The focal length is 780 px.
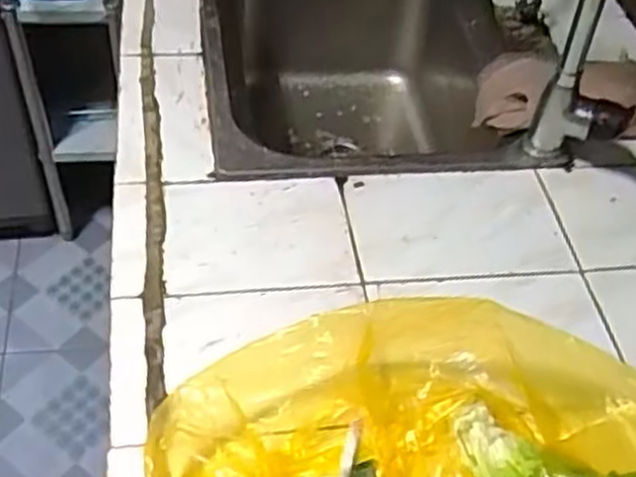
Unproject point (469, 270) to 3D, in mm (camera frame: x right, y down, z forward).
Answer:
(148, 32, 769)

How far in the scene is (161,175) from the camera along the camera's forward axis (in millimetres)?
822

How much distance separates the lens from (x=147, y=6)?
998mm

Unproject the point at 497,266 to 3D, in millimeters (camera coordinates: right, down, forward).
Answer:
(177, 28, 775)

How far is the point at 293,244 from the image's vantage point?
769 millimetres

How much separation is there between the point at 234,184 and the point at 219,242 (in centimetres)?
8.7

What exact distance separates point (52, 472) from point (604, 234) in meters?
0.983

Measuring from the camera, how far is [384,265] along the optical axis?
2.507 feet

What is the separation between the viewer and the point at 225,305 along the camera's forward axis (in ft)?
2.363

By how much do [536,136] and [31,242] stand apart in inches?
44.83

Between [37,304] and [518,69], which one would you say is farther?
[37,304]

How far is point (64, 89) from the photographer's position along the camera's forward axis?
1395mm

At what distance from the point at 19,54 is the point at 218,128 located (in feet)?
1.984

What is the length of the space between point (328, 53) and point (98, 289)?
692mm

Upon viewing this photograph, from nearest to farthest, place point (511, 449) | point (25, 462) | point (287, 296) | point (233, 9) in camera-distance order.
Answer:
point (511, 449) → point (287, 296) → point (233, 9) → point (25, 462)

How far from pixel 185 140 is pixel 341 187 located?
18.2 centimetres

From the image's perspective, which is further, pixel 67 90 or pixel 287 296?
pixel 67 90

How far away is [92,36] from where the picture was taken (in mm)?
1313

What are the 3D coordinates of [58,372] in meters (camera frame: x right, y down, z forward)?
(-0.483, 0.248, 1.440)

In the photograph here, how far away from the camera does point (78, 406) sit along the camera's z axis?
4.622 ft

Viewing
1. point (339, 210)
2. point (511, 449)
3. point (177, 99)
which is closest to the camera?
point (511, 449)

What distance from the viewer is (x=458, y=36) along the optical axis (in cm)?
115.0

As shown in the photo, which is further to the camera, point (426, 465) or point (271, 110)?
point (271, 110)
